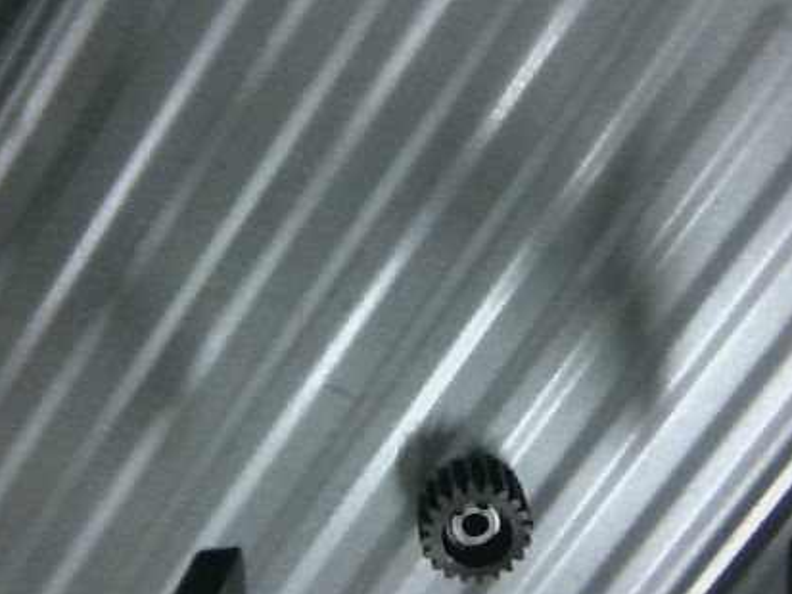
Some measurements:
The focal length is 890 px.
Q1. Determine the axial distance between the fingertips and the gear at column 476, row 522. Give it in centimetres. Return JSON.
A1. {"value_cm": 1.1}

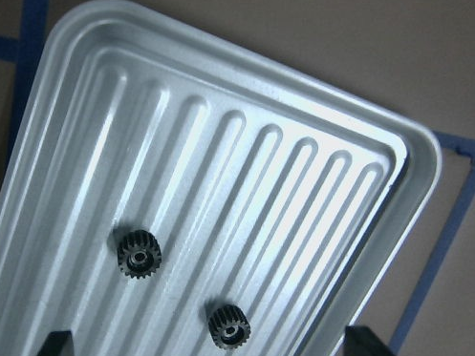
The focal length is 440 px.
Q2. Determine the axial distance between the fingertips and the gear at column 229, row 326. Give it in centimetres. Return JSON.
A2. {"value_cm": 7.6}

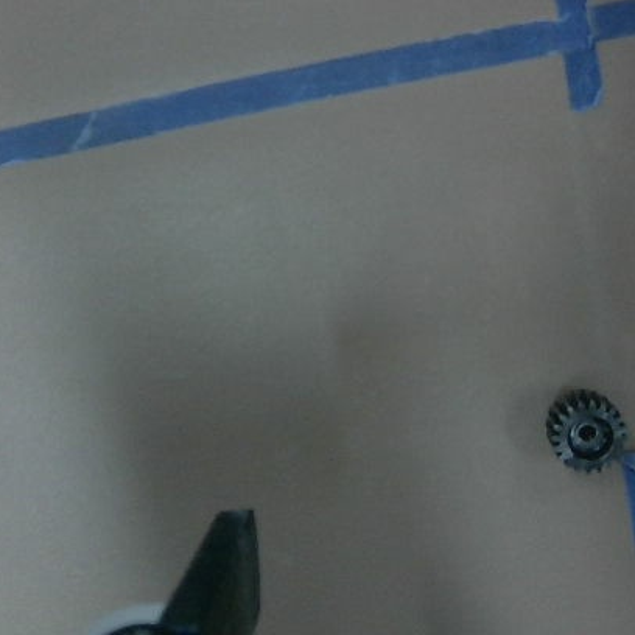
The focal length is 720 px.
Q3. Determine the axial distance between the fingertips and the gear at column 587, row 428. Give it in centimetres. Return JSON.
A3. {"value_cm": 2.6}

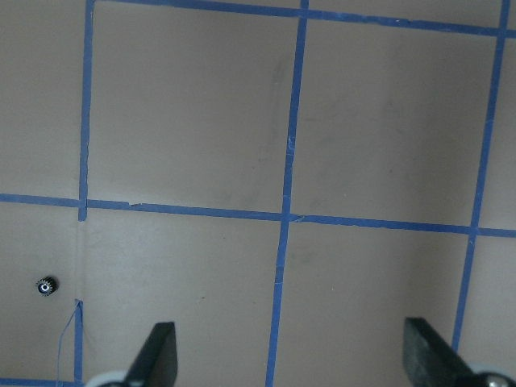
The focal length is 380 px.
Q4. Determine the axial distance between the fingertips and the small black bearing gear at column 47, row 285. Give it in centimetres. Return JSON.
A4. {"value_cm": 28.7}

